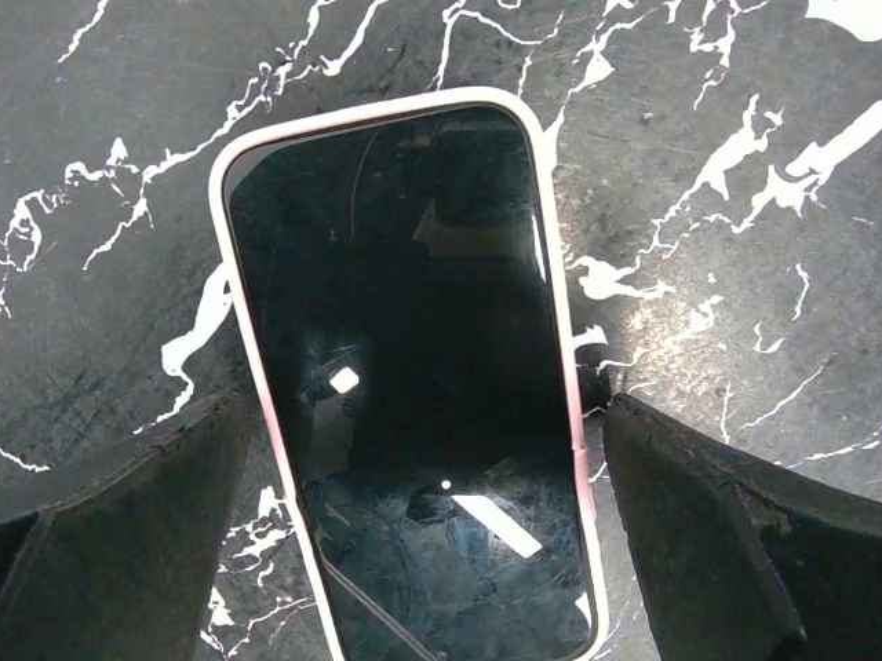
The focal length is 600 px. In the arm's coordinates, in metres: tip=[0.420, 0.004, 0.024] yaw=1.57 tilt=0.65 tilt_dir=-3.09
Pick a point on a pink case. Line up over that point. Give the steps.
Pink case: at (412, 358)
Where the gripper would land: (423, 406)
Offset right in the image ≈ -0.003 m
Offset up in the image ≈ 0.014 m
Image right, in the arm's axes = (cos(yaw), sin(yaw)) = (cos(1.57), sin(1.57)) = (0.001, 1.000)
Image up, in the arm's axes = (-sin(yaw), cos(yaw)) = (-1.000, 0.001)
Move = offset right · image right + offset up · image up = -0.003 · (0.001, 1.000) + 0.014 · (-1.000, 0.001) = (-0.014, -0.003) m
Target = tip + move = (0.420, 0.004) + (-0.014, -0.003) = (0.406, 0.001) m
Length of the move = √((-0.014)² + (-0.003)²) = 0.014 m
Lined up before moving (within 0.02 m)? 0.014 < 0.02, so yes
